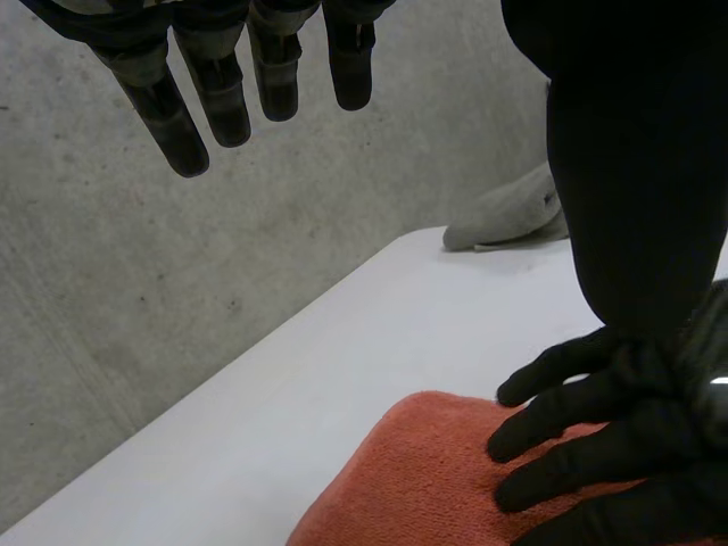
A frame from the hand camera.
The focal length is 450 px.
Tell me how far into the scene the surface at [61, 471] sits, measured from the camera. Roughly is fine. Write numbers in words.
five hundred thirty-nine millimetres
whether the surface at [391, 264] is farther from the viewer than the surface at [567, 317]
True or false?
true
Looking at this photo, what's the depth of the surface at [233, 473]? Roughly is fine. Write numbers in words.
four hundred nineteen millimetres
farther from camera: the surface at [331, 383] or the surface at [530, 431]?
the surface at [331, 383]
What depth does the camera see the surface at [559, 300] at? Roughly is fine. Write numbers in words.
four hundred seventy-two millimetres
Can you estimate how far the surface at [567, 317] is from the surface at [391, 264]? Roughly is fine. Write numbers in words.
four hundred sixteen millimetres
